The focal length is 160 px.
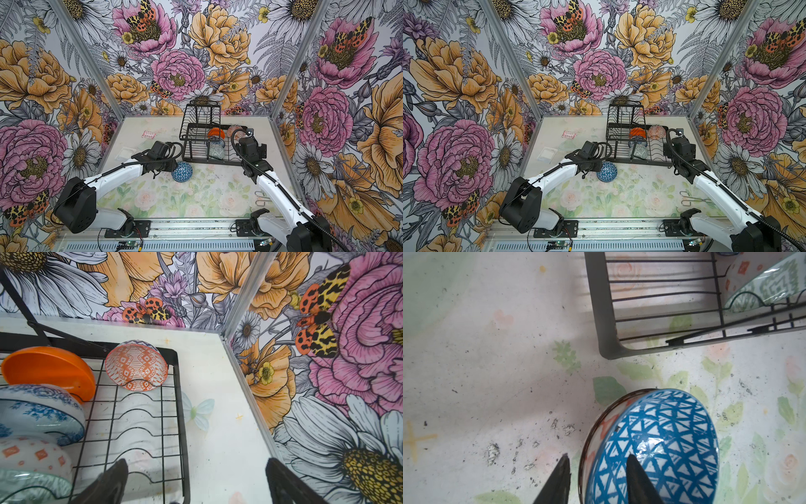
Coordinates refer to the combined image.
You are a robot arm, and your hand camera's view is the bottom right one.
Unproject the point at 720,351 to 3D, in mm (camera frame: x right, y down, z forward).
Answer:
(156, -33, 226)

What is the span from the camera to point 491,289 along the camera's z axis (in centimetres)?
14.3

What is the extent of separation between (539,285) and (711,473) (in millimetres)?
221

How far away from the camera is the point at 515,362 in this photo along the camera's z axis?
0.151 m

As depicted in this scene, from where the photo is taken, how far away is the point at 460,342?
0.137 meters

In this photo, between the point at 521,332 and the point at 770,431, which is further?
the point at 770,431

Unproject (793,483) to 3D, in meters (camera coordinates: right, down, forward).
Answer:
(0.295, 0.153, 0.275)

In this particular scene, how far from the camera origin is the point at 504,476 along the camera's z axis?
0.150m

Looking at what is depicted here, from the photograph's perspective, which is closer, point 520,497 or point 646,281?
point 520,497

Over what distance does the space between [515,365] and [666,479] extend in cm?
17.2

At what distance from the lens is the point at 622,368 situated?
18.3 cm

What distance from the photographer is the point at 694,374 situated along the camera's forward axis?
21.4cm

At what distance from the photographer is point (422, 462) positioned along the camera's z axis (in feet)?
0.431

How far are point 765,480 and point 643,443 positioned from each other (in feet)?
0.766

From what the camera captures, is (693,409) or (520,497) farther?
(520,497)

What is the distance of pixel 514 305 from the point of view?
0.149 m

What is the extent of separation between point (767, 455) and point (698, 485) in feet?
0.648
